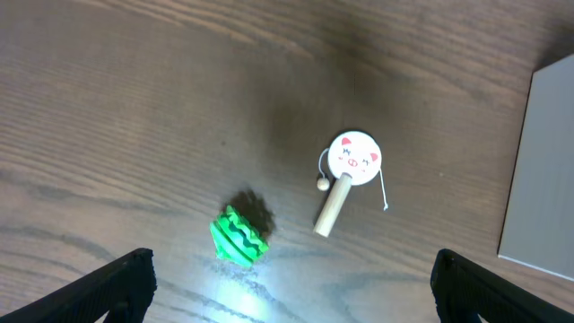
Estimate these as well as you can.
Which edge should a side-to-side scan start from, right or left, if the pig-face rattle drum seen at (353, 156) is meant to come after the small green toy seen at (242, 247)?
left
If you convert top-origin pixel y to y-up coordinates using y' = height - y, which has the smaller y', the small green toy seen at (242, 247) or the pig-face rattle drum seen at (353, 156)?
the small green toy
